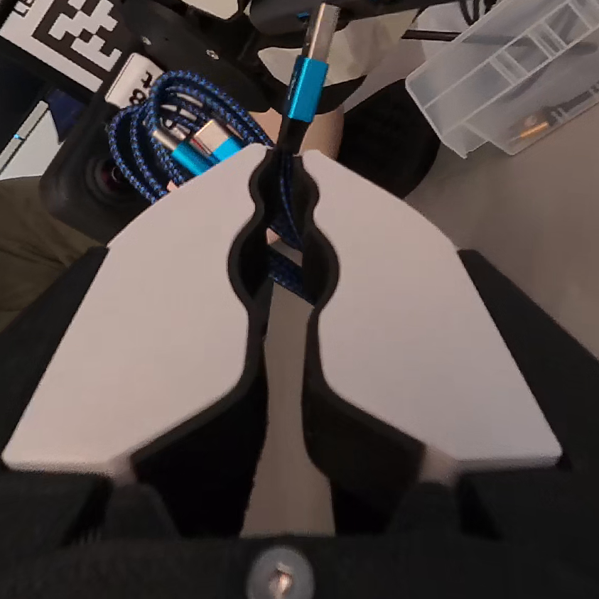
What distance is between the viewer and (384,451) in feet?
0.24

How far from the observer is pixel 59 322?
0.274 feet

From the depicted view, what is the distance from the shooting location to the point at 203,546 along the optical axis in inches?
2.31

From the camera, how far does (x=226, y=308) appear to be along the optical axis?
8.6 centimetres

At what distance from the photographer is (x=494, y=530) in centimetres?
6.5

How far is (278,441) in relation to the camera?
433 millimetres

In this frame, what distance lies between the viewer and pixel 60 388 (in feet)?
0.25
